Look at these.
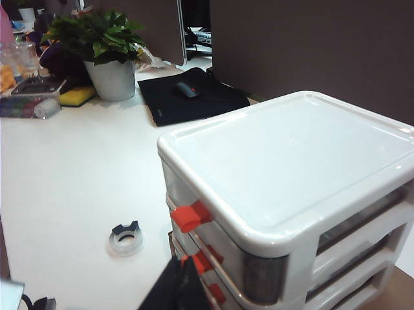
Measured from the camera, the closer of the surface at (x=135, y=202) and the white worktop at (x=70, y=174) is the surface at (x=135, y=202).
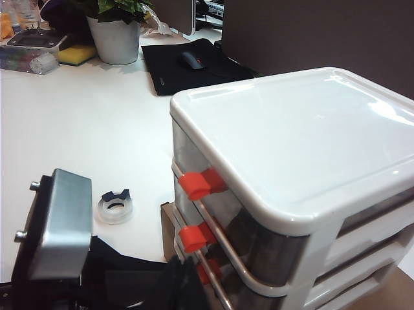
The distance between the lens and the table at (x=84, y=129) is 60.6 centimeters.
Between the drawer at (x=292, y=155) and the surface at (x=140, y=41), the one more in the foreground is the drawer at (x=292, y=155).
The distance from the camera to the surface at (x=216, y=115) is 18.0 centimeters.
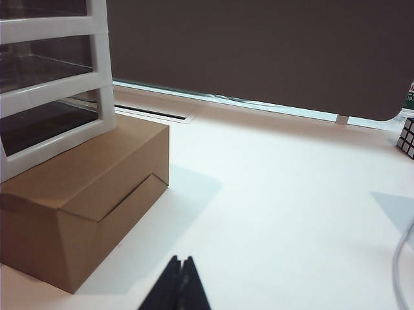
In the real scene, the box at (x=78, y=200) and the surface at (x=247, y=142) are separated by 35.2 centimeters, point to point.
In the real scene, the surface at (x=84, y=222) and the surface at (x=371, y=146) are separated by 52.1 centimeters, point to point.
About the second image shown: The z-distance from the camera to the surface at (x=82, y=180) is 16.2 centimeters.
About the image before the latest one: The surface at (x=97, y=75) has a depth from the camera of 82.5 centimeters.
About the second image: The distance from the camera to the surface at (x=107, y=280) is 21.6 centimeters.
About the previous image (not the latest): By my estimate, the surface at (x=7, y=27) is 94.7 centimeters from the camera.
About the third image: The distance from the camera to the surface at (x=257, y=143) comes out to 53.1 centimeters.
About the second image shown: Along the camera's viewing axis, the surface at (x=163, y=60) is 87.9 centimeters out.
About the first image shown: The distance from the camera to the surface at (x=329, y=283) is 21.5 centimeters.
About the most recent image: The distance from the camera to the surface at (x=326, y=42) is 55.7 centimeters.
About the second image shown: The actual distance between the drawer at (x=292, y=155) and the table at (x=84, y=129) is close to 54.7 centimeters.
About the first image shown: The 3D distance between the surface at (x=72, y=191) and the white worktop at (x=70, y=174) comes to 6.2 centimeters.
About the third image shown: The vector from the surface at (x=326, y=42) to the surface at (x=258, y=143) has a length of 23.3 centimeters.
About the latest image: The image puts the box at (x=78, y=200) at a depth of 22.7 centimeters.
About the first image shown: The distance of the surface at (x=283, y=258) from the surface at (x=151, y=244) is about 34.1 centimeters.
